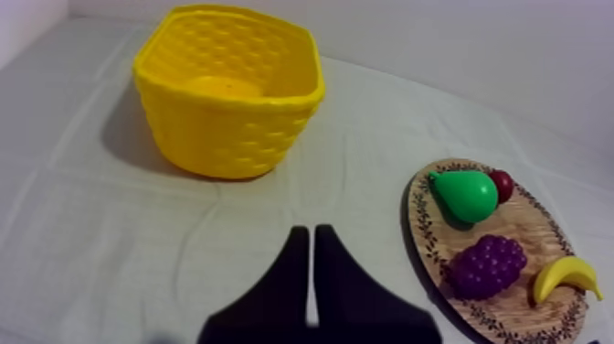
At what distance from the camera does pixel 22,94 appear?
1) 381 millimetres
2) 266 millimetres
1

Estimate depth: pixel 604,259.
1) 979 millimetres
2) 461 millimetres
2

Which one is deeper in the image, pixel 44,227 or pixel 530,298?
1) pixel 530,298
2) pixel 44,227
1

